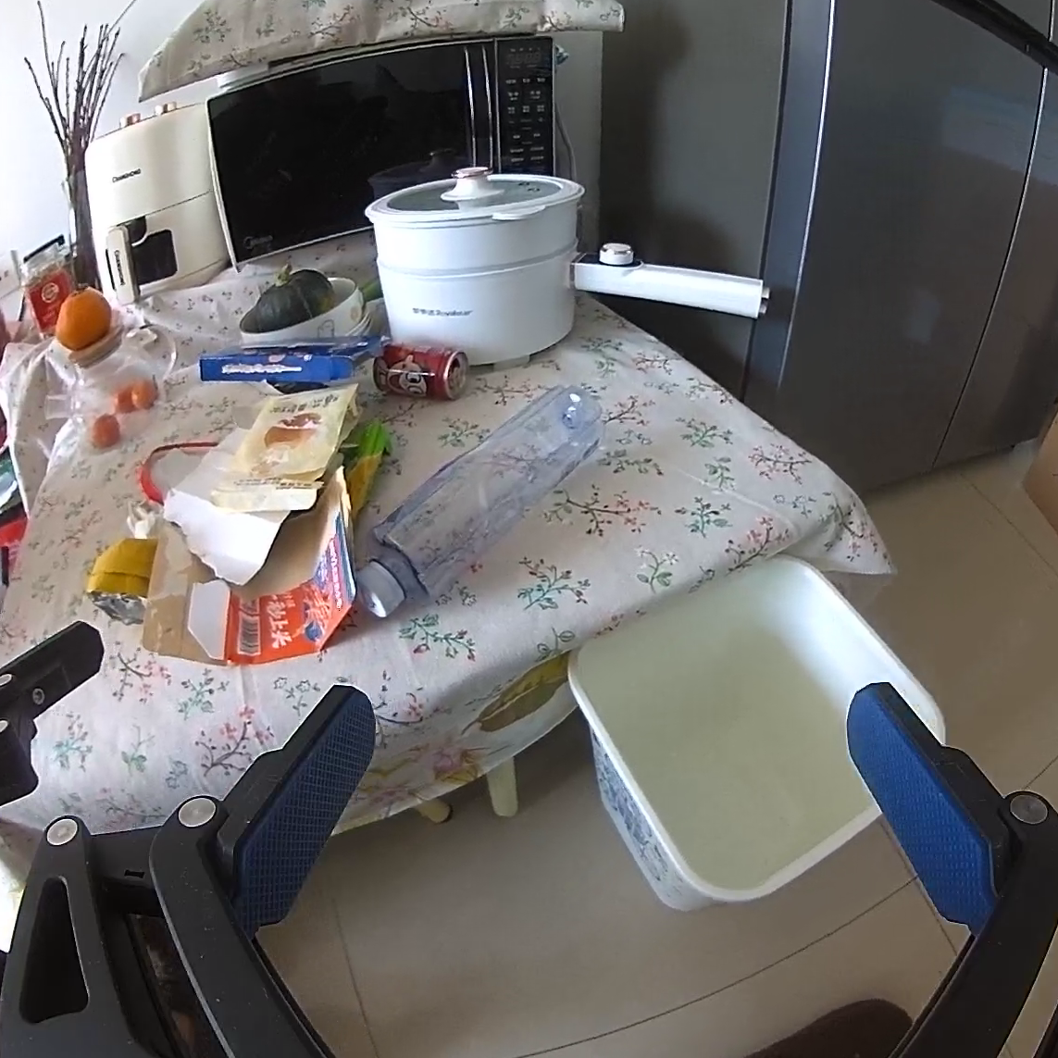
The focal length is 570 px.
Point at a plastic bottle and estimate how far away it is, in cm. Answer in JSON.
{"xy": [452, 520], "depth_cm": 36.1}
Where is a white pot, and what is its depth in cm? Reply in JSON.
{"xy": [472, 253], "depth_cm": 48.0}
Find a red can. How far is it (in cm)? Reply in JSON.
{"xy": [405, 369], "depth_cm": 51.1}
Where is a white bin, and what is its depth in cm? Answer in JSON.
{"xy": [714, 704], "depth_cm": 54.9}
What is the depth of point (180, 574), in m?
0.33
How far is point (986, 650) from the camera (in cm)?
69.5
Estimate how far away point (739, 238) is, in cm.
62.3
